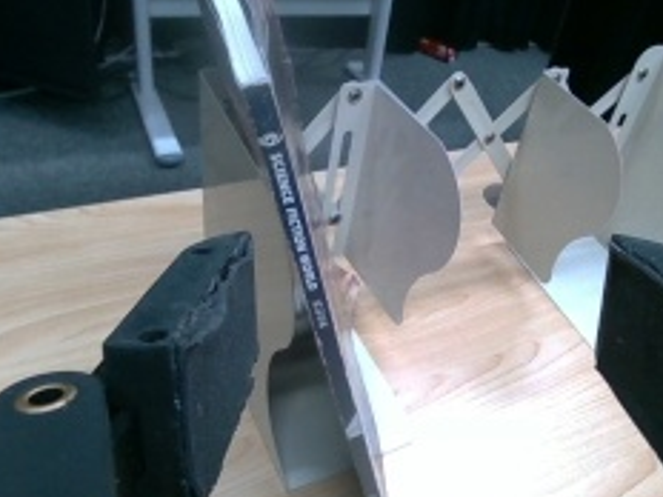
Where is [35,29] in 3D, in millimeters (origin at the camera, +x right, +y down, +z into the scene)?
(-730, -542, 1572)

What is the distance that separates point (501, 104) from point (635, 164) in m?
1.75

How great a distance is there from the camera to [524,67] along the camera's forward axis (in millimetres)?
2402

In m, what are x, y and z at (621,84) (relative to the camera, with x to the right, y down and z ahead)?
(0.215, -0.122, 0.444)

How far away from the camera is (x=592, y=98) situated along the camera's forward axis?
145.1 cm

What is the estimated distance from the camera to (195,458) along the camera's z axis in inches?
2.87

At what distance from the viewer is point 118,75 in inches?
76.61

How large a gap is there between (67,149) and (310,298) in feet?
5.35

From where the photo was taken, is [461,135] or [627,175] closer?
[627,175]

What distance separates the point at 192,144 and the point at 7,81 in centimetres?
59.7

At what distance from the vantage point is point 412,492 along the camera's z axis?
0.34m

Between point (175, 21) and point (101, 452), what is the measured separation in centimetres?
227.2

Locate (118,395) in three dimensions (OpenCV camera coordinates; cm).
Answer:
(-2.3, 1.6, 7.0)

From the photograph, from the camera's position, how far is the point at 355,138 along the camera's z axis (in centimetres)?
37.8

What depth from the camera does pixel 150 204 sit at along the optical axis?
0.49 m

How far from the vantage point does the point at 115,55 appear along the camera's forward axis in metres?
1.95

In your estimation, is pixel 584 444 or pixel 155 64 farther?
pixel 155 64

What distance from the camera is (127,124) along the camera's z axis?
1.77 metres

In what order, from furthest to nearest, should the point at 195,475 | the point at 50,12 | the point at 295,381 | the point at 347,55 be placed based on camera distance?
the point at 347,55 > the point at 50,12 > the point at 295,381 > the point at 195,475

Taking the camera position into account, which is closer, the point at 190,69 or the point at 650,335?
the point at 650,335

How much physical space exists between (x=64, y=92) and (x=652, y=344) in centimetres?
181.9

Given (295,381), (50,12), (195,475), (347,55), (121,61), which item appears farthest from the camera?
(347,55)

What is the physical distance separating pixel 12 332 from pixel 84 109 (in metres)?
1.56
